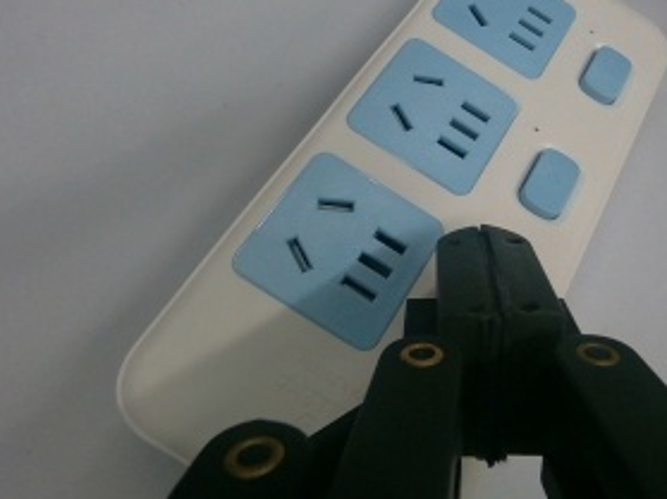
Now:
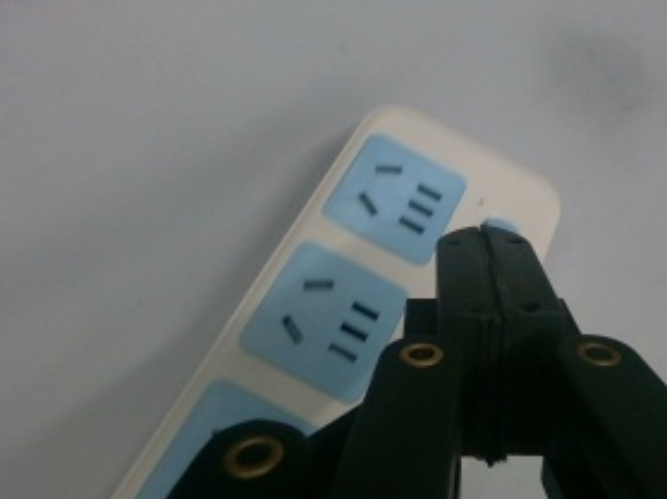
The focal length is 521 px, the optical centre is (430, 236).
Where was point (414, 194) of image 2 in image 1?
[524, 14]
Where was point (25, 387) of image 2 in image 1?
[105, 174]
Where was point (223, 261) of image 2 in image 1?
[310, 81]
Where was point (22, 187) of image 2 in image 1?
out of view
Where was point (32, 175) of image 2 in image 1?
out of view
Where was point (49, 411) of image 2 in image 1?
[129, 200]
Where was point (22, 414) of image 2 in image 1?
[103, 199]
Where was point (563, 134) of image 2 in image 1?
[656, 11]
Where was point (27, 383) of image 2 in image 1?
[108, 170]
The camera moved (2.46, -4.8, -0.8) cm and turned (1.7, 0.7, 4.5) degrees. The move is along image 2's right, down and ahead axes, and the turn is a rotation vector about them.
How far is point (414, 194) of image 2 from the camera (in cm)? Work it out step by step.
In image 1: (524, 14)
Lens distortion: small
Without the rotation = (524, 14) rotated by (-1.7, -0.7, -4.5) degrees = (500, 26)
Parallax in y = 26 - 194 = -168 px
Pixels from centre = 26 - 236 = -210 px
Depth = (focal length * move down - pixels from centre * move ahead) / parallax = (521 * (-4.8) - (-210) * (-0.8)) / (-168) = (-2500.8 - 168) / (-168) = -2668.8 / (-168) = 15.9 cm
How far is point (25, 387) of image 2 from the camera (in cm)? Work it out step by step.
In image 1: (105, 174)
Lens distortion: small
Without the rotation = (105, 174) rotated by (-1.7, -0.7, -4.5) degrees = (94, 215)
Parallax in y = 215 - 387 = -172 px
Pixels from centre = 215 - 236 = -21 px
Depth = (focal length * move down - pixels from centre * move ahead) / parallax = (521 * (-4.8) - (-21) * (-0.8)) / (-172) = (-2500.8 - 16.8) / (-172) = -2517.6 / (-172) = 14.6 cm
